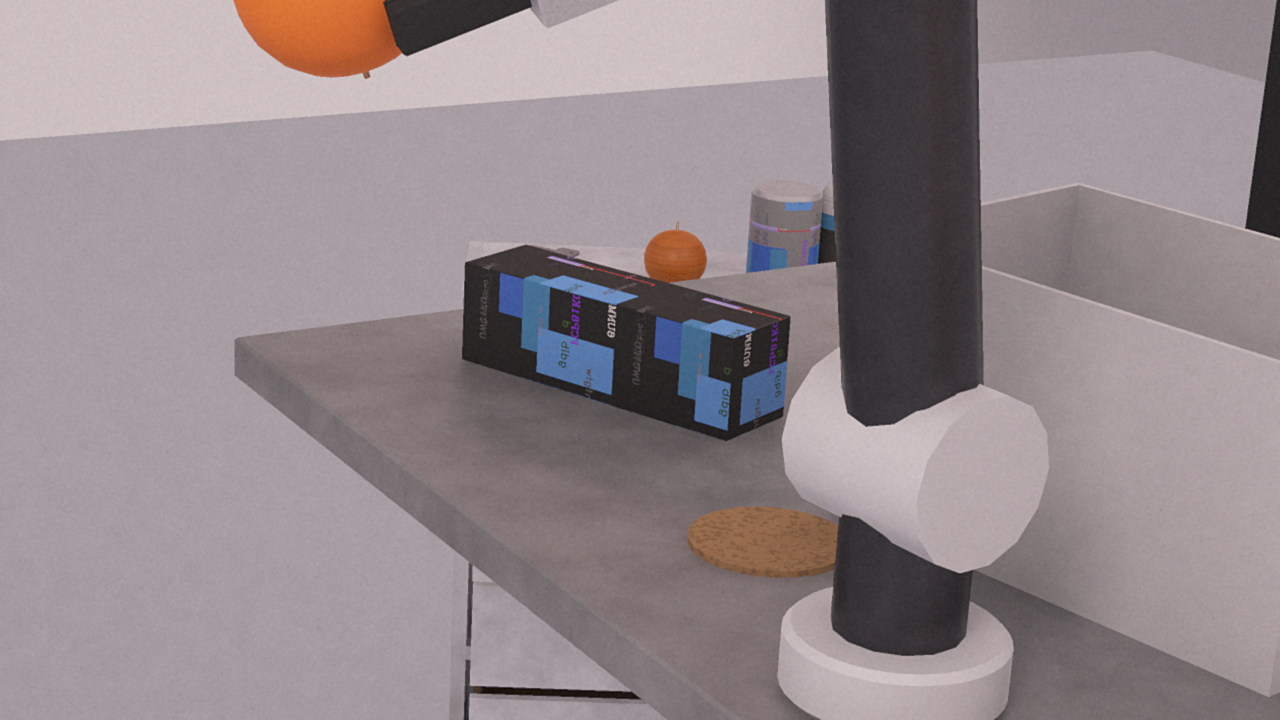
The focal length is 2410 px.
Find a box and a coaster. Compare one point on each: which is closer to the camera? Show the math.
Box: pixel (626, 340), depth: about 153.5 cm
Coaster: pixel (765, 541), depth: about 134.6 cm
Comparison: 134.6 < 153.5
Closer: coaster
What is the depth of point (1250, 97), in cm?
692.7
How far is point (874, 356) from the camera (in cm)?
109.5
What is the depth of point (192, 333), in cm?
440.9
